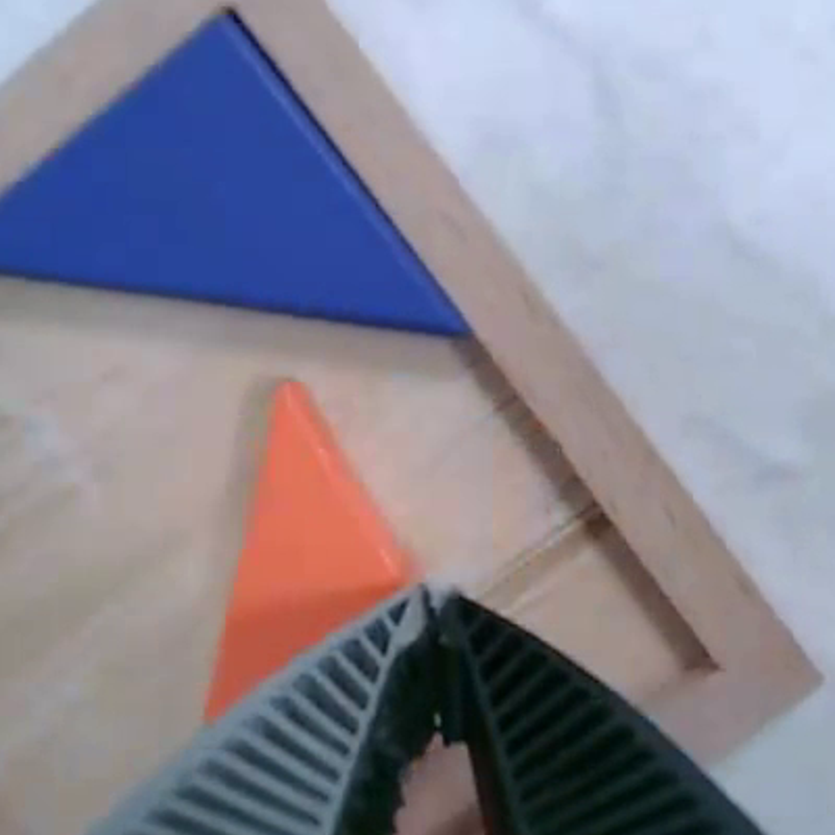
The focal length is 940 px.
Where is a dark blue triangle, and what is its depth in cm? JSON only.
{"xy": [220, 197], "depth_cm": 12.0}
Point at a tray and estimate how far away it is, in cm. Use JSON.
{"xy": [556, 397], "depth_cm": 12.4}
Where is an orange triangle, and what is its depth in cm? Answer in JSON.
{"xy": [303, 554], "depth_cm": 12.6}
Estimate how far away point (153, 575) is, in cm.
12.9
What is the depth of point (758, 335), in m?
0.124
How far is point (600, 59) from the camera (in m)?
0.120
